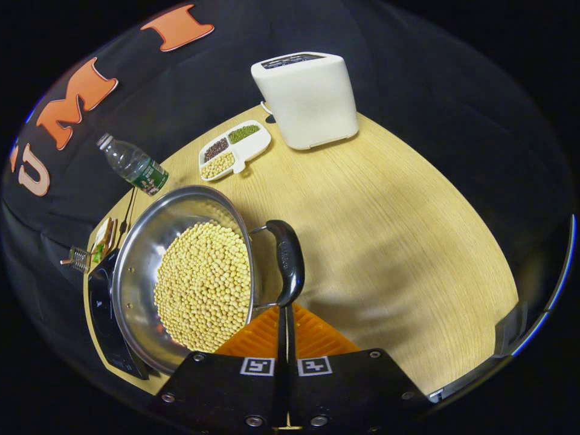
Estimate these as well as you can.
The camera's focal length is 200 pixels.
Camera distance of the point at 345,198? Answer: about 0.220 metres
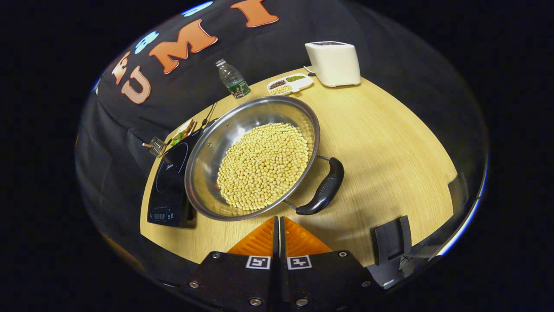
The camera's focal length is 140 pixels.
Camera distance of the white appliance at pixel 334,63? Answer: about 0.254 metres
